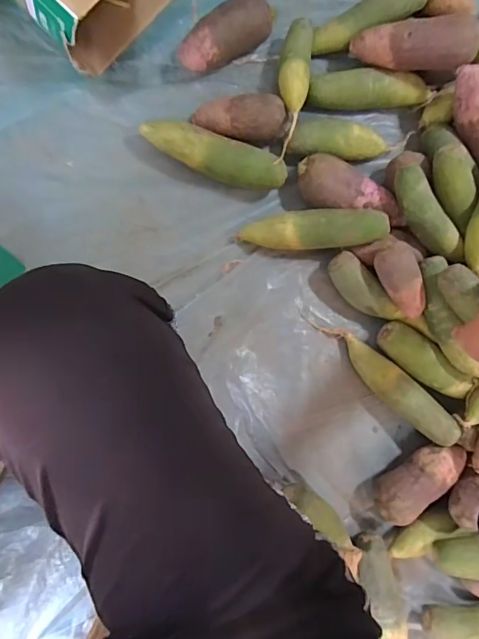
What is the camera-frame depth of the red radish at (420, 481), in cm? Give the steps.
Edges: (378, 512), (465, 450)
True size across the line of sight ≈ 16.6 cm
Size in pixels = √((465 - 378)² + (512 - 450)²) = 107 px
Focal length ≈ 450 px
Distance = focal length · true size / size in pixels = 450 · 16.6 / 107 = 69.8 cm
